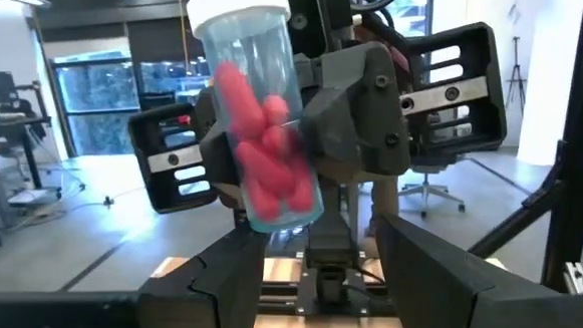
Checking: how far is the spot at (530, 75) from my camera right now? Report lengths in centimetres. 383
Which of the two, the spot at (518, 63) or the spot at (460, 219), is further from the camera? spot at (518, 63)
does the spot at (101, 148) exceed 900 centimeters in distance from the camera No
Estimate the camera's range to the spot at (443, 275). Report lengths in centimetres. 7
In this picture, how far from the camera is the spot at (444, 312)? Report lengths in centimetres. 7
